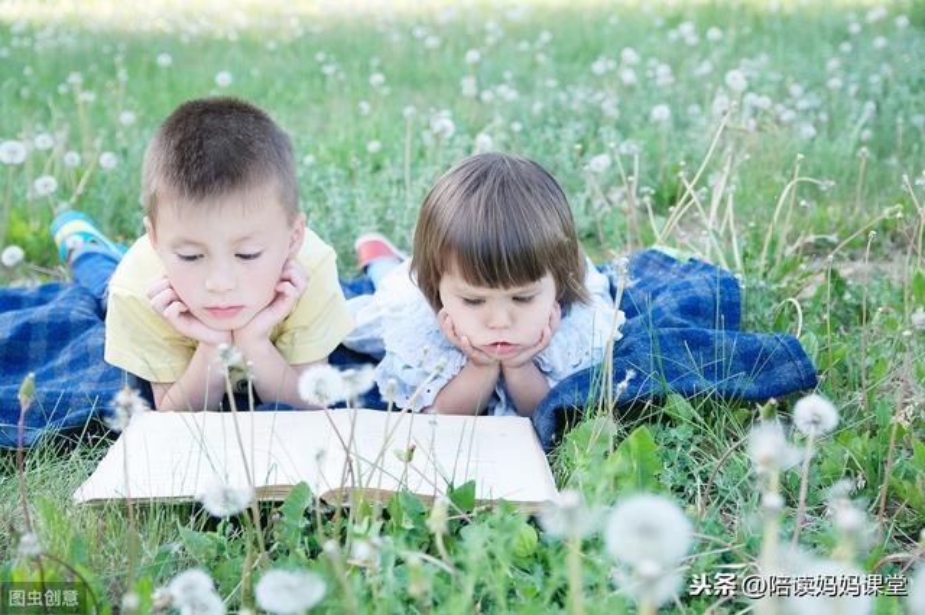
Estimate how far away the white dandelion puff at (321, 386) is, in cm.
187.9
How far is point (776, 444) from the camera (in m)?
1.229
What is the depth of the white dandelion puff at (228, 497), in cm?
170.7
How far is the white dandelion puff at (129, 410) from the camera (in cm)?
169.1
